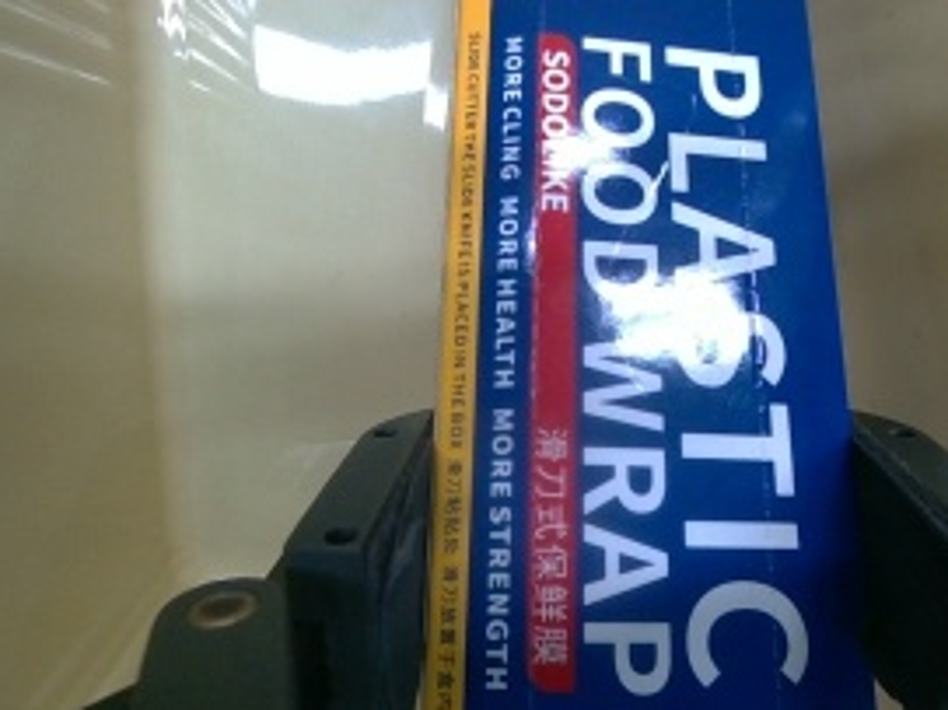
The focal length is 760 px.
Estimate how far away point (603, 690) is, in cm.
8.0
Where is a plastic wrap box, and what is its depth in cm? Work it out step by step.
Position in the image: (659, 435)
Opposite edges: (477, 419), (848, 419)
Size in pixels = 848 - 477 = 371 px
True size ≈ 4.4 cm
Depth = focal length × true size / size in pixels = 760 × 4.4 / 371 = 9.0 cm
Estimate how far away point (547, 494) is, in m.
0.085
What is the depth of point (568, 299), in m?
0.089
